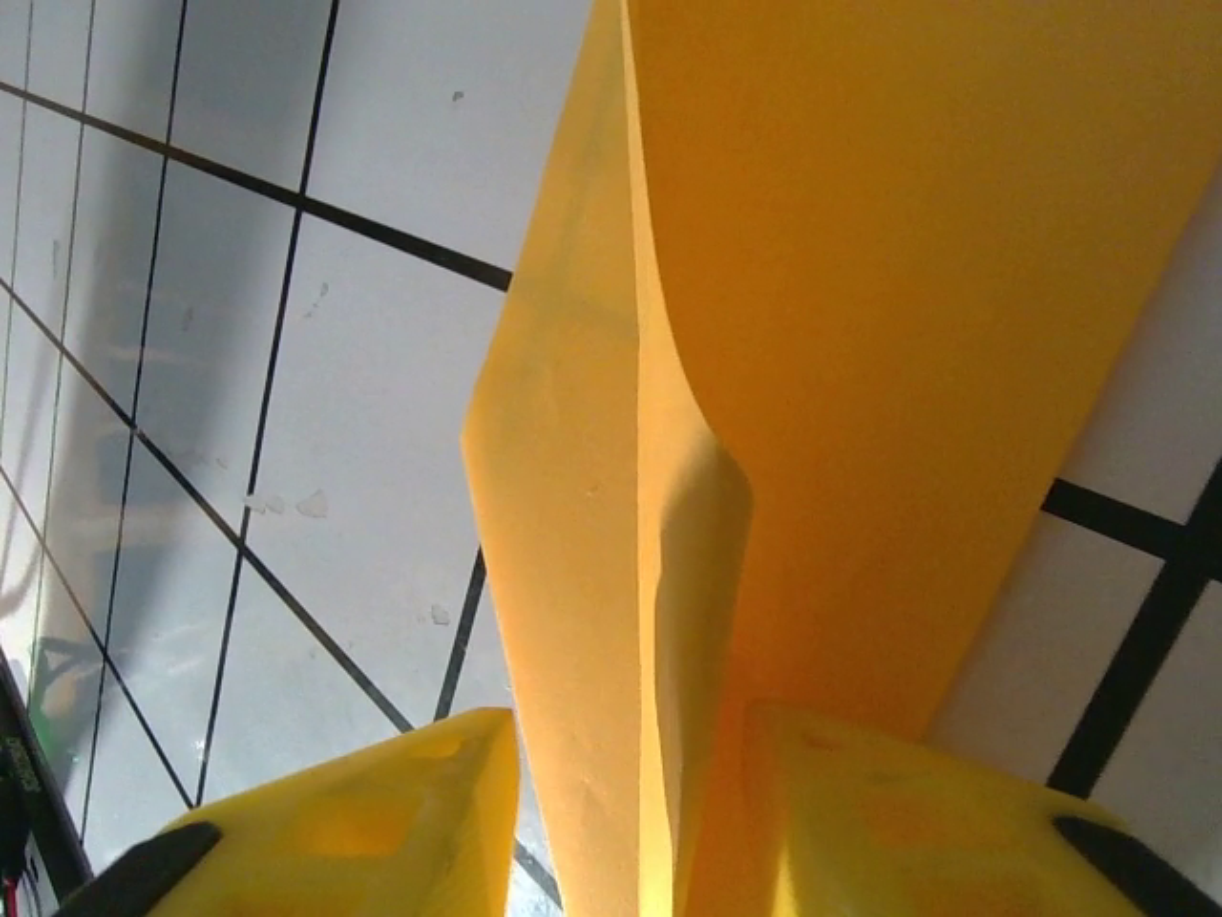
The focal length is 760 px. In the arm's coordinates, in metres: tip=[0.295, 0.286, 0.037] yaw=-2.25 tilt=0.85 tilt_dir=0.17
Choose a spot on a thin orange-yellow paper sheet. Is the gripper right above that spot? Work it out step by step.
Thin orange-yellow paper sheet: pixel (850, 243)
Spot straight below the gripper: (672, 728)
Offset right in the picture ≈ 0.021 m
Offset up in the picture ≈ 0.063 m
Picture right, in the arm's axes = (cos(yaw), sin(yaw)) = (cos(-2.25), sin(-2.25)) = (-0.628, -0.778)
Picture up, in the arm's axes = (-sin(yaw), cos(yaw)) = (0.778, -0.628)
Move = offset right × picture right + offset up × picture up = 0.021 × (-0.628, -0.778) + 0.063 × (0.778, -0.628) = (0.036, -0.056) m
Goal = tip + move = (0.295, 0.286) + (0.036, -0.056) = (0.331, 0.230) m
Length of the move = √(0.036² + (-0.056)²) = 0.067 m
Lined up (within 0.02 m)? 0.067 ≥ 0.02, so no
